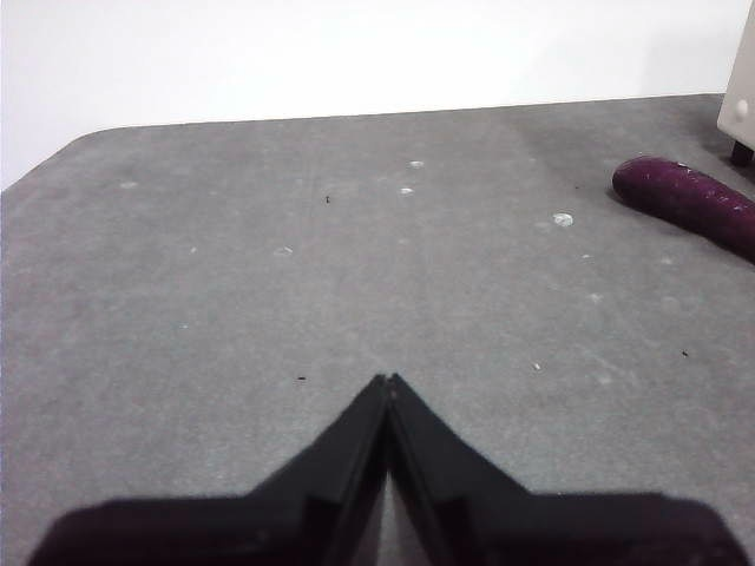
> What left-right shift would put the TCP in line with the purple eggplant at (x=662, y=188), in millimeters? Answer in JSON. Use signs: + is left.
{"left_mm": -217}
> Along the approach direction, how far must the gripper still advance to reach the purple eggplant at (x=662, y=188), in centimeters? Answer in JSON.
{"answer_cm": 32.0}
